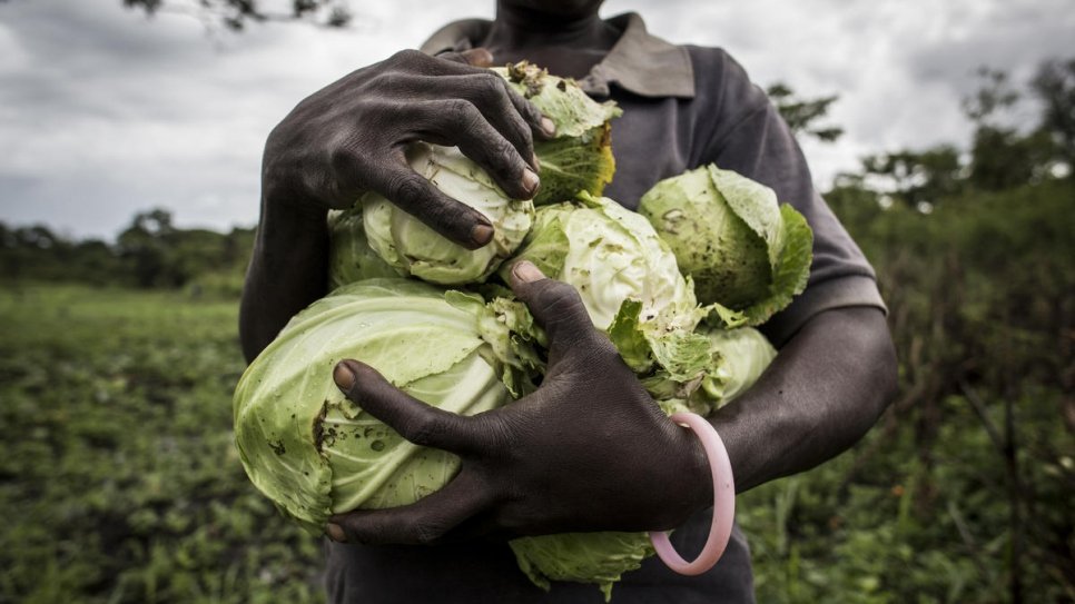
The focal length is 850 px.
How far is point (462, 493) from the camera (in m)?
0.403
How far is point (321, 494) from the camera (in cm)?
42.1
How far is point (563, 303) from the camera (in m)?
0.395
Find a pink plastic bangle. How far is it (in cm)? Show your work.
Location: (718, 503)
Endpoints: (696, 574), (712, 426)
Size in the image = sqrt((712 - 696)^2 + (574 - 426)^2) = 149 px
Actual size: about 7.0 cm
Distance = focal length * actual size / size in the image = 850 * 7.0 / 149 = 39.9 cm
